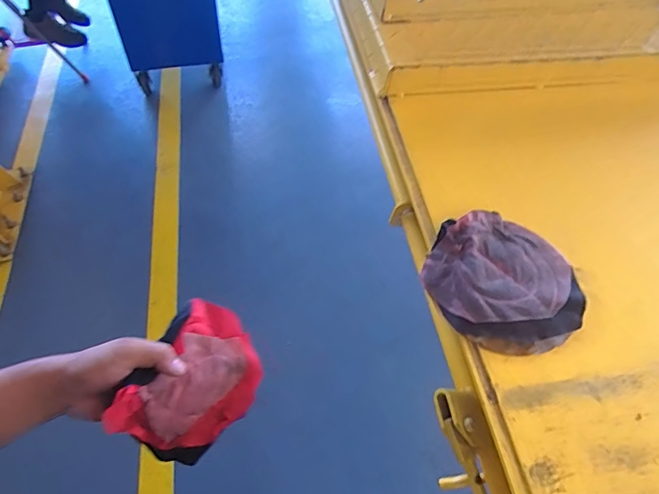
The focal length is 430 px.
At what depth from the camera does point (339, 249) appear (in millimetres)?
1999

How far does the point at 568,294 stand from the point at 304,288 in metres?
1.528

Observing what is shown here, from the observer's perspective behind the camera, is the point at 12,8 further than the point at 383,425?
Yes

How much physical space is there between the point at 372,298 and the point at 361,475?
0.673 meters

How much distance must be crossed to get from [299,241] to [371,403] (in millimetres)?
913

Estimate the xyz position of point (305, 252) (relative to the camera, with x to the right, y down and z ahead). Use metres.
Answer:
(-0.121, 0.024, 2.087)

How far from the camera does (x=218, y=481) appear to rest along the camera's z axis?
1297 mm

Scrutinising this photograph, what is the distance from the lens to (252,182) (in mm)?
2160

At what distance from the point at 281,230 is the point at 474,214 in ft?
5.406

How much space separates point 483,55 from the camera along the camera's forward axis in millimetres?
639

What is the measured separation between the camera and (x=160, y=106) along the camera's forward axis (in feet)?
7.194

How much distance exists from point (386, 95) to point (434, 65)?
74 millimetres

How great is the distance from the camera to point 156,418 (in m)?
0.427

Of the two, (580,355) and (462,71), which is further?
(462,71)

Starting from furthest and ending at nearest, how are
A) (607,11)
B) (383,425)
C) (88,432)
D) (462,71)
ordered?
(383,425)
(88,432)
(607,11)
(462,71)

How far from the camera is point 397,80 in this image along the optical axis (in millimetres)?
633

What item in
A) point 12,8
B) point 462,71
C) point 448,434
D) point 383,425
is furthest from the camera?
point 12,8

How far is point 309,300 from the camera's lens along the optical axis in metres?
1.867

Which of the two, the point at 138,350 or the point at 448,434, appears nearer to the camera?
the point at 138,350

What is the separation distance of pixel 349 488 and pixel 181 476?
1.679 feet

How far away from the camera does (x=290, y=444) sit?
4.418 feet

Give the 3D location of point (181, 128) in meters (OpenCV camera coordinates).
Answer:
(-0.758, -0.604, 2.142)

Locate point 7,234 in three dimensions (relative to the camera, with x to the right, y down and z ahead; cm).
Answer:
(-132.0, -5.4, 165.4)
